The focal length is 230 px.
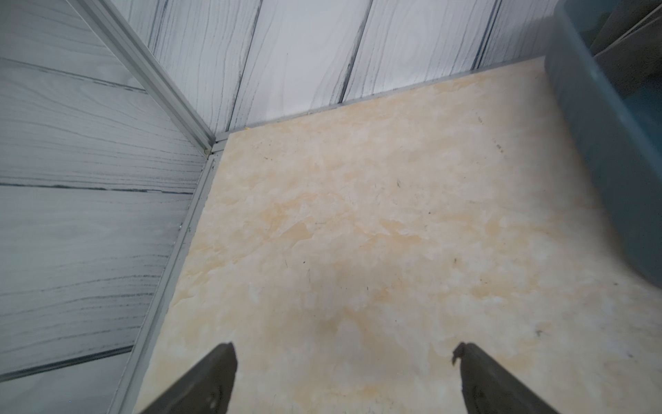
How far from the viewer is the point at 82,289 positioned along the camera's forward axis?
0.26m

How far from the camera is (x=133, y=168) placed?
13.15 inches

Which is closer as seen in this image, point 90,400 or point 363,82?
point 90,400

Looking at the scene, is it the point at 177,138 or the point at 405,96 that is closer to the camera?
the point at 405,96

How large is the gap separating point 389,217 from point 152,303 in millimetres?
324

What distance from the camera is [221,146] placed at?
42.8 cm

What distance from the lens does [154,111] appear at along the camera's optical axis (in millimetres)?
373

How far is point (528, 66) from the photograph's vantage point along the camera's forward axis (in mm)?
336

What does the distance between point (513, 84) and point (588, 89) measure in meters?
0.14

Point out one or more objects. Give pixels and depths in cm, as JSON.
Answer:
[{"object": "box", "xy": [609, 161], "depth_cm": 19.0}]

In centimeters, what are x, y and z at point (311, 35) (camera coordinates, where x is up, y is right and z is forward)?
(26.0, -4.2, 35.0)

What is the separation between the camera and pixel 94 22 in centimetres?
30.8

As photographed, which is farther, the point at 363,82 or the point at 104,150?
the point at 363,82

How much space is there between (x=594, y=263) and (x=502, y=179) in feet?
0.33

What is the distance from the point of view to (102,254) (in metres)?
0.28

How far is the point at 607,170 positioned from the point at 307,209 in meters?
0.28

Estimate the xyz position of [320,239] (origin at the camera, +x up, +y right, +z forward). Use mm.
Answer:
(-22, -21, 263)

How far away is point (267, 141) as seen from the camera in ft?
1.25
